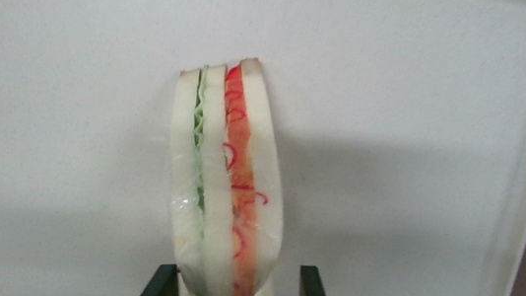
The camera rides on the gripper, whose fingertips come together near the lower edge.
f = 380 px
### What lateral offset separates the tray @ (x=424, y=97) from the gripper's fingertips, in cm?
10.5 right

### Lateral shift needed to align the end effector with the sandwich, in cm?
0.5 left

### Still short of the tray after the jaws advance 3 centimetres straight ahead?
Yep.

### How far should the fingers shift up or down, in the wrist frame, to be in line with the sandwich, in cm?
3.5 up

